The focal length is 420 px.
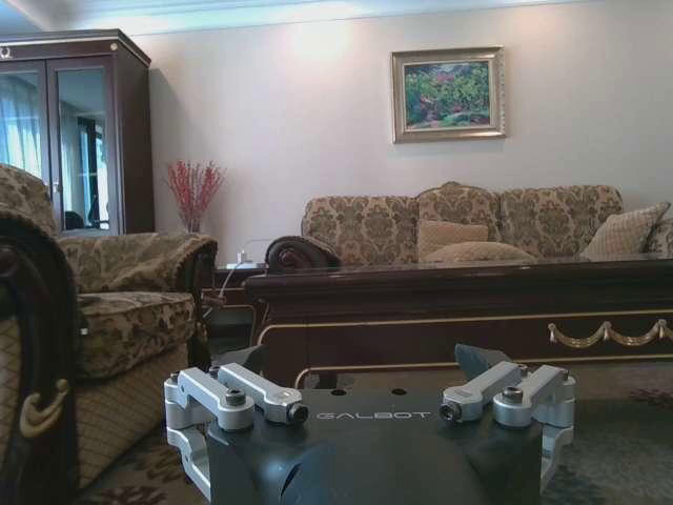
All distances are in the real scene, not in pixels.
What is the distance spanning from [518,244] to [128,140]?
266.2cm

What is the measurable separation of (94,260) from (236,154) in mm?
1715

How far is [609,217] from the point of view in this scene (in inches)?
97.77

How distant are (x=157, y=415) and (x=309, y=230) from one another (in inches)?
63.64

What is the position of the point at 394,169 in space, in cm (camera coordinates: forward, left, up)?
(303.0, -41.8, 64.2)

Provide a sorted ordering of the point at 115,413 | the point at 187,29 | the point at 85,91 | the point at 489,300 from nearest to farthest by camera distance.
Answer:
1. the point at 489,300
2. the point at 115,413
3. the point at 85,91
4. the point at 187,29

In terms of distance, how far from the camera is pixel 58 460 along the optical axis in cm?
84.7

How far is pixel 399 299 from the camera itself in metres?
0.854

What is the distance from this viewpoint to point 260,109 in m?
3.083

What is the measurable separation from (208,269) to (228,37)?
86.83 inches

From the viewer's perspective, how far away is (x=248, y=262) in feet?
7.411

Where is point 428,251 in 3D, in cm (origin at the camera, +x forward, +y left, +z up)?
(252.5, -55.3, 3.5)

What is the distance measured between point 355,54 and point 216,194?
1.467 metres

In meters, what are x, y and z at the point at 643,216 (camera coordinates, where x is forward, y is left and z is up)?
(2.187, -1.629, 0.221)

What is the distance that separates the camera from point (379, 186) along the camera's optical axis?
9.953 feet

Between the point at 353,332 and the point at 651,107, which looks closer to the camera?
the point at 353,332

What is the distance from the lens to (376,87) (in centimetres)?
304.0

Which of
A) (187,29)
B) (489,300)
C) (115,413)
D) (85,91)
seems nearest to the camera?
(489,300)

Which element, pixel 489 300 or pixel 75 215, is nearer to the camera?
pixel 489 300

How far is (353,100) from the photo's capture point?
304.9 centimetres

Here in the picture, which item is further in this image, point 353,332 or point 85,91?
point 85,91

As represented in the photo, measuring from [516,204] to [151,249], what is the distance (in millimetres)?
2196

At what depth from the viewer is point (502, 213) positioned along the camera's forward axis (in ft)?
8.879
